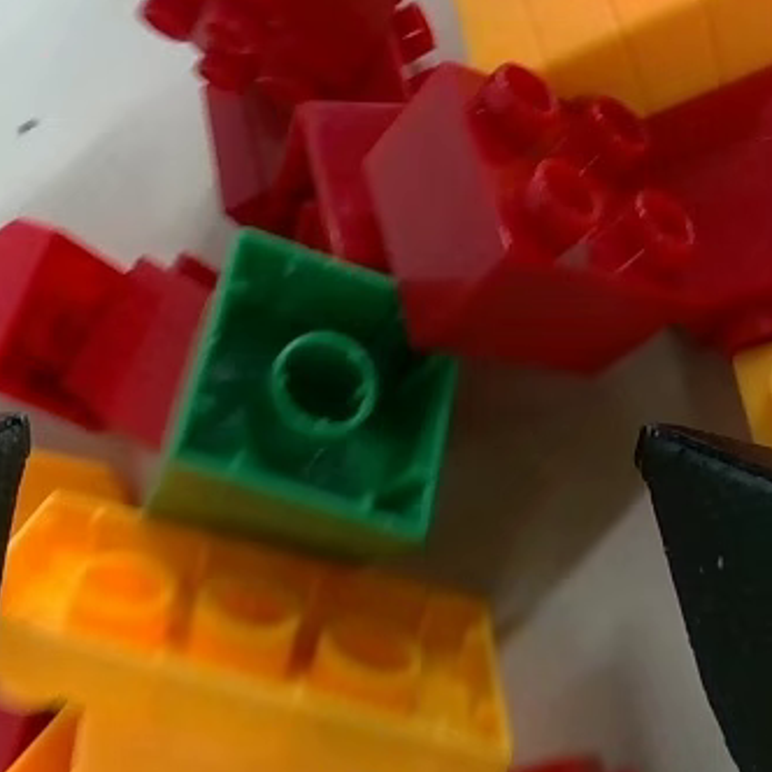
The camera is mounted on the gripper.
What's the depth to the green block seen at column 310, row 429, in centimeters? 10.2 cm
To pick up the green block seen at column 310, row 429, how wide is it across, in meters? 0.030 m
